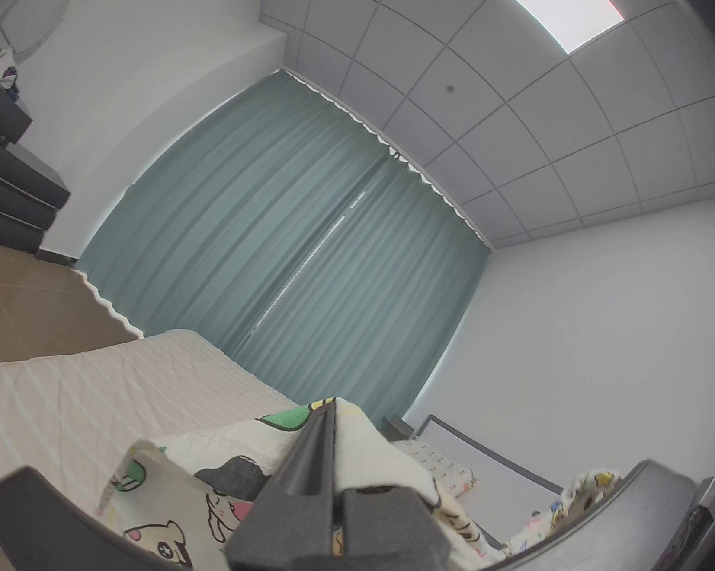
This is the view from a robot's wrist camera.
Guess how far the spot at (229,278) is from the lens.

1.57 meters

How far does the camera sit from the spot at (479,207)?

2.26 meters

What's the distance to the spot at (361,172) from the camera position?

2.06 meters

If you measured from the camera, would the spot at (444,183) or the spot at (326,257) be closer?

The spot at (326,257)

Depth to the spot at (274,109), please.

1.79 meters

